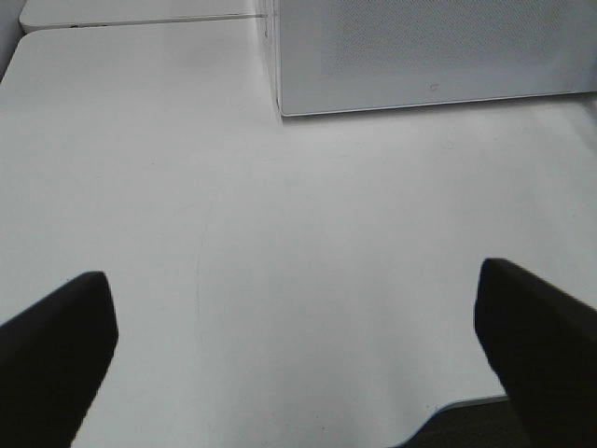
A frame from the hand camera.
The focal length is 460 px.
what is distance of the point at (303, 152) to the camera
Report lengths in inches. Looks like 20.2 inches.
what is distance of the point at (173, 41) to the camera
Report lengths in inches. Looks like 25.7 inches.
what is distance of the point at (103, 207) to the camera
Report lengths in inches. Looks like 18.3 inches.
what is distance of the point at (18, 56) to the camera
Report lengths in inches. Looks like 24.9 inches.
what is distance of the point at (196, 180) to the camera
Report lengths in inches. Looks like 19.1 inches.
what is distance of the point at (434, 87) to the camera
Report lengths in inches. Looks like 20.7 inches.
